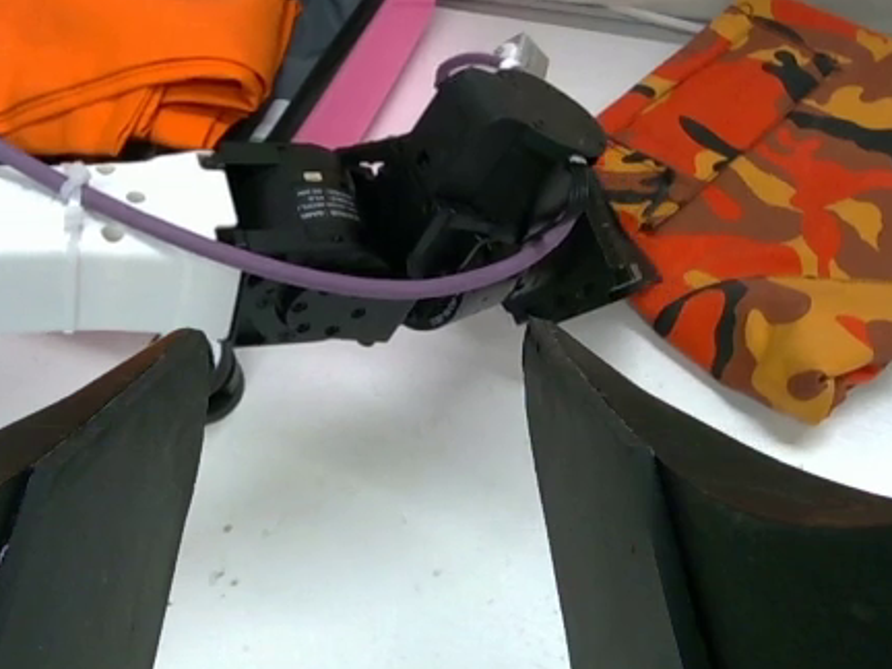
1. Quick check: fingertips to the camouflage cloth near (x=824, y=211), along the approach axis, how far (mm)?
Roughly 247 millimeters.
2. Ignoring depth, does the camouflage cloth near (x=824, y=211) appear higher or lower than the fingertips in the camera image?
In the camera image, the camouflage cloth near (x=824, y=211) appears higher than the fingertips.
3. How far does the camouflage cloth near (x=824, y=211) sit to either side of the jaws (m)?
Looks like 0.269 meters to the right.
